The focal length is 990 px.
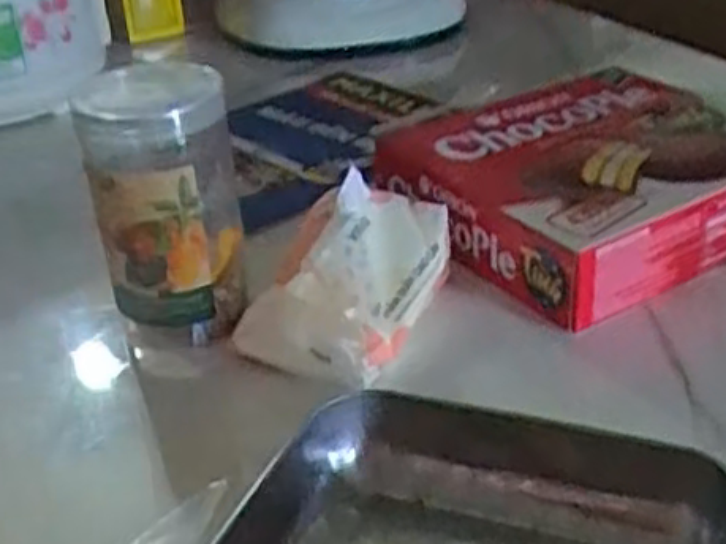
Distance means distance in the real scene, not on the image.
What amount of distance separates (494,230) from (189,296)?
0.189 m

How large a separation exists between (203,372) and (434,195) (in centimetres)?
18.9

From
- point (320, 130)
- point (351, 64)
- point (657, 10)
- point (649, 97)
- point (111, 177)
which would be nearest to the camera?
point (111, 177)

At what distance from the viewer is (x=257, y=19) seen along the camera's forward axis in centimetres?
110.2

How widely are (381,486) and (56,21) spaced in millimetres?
613

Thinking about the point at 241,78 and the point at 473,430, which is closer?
the point at 473,430

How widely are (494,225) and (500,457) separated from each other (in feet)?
0.654

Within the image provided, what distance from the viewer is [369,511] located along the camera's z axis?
463mm

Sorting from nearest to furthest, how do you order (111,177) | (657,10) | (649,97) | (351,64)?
(111,177), (649,97), (351,64), (657,10)

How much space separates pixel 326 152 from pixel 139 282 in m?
0.303

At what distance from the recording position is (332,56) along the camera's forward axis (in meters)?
0.992

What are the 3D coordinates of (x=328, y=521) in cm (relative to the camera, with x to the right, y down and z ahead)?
(-1.6, 11.3, 45.4)

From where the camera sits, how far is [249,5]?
43.84 inches

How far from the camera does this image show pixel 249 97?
3.154ft

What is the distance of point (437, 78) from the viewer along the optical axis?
1.110m

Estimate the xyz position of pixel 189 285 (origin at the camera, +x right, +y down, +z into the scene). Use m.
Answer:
(-0.100, 0.008, 0.575)

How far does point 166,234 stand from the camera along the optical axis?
564mm

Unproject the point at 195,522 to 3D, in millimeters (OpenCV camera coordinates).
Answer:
(-69, 103, 413)

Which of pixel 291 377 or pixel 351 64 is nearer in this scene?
pixel 291 377

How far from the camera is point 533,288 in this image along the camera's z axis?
0.597m

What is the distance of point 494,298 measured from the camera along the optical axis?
2.066 feet

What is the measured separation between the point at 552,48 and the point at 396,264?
0.707m
